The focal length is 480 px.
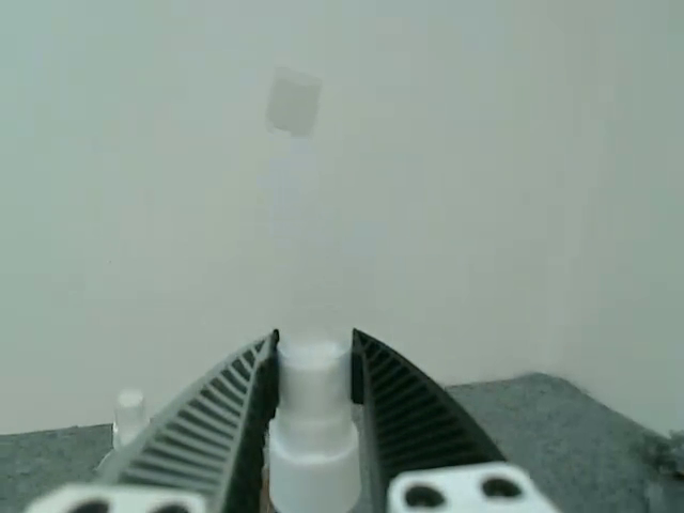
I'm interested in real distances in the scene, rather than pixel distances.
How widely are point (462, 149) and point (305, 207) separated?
0.207 meters

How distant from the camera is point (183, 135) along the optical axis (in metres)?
0.470

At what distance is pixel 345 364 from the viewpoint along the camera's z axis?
0.405 feet

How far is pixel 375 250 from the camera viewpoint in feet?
1.928

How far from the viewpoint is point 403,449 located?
0.085 m

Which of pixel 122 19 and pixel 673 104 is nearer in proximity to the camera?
pixel 122 19

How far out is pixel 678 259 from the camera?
0.606 m

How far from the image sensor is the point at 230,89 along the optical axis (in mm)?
472

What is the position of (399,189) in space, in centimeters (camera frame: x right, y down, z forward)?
(7.1, -8.3, 57.3)

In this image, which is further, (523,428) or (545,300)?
(545,300)

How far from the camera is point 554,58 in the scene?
0.578m

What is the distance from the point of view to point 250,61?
47.0cm

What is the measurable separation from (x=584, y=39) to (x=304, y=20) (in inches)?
13.71

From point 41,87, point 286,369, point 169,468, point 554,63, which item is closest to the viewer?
point 169,468

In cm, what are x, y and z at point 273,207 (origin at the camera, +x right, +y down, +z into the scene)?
(-7.3, -5.6, 52.6)

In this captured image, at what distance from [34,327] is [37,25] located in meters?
0.274

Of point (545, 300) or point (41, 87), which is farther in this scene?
point (545, 300)

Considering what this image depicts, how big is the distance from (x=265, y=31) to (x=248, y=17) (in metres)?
0.019

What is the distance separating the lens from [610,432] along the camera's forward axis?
545 millimetres

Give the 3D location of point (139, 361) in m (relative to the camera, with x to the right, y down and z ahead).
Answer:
(-0.216, 0.110, 0.521)

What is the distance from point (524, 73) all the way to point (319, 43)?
255mm

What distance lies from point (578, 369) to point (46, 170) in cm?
72.6

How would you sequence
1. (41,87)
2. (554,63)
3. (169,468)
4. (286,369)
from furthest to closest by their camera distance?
(554,63)
(41,87)
(286,369)
(169,468)
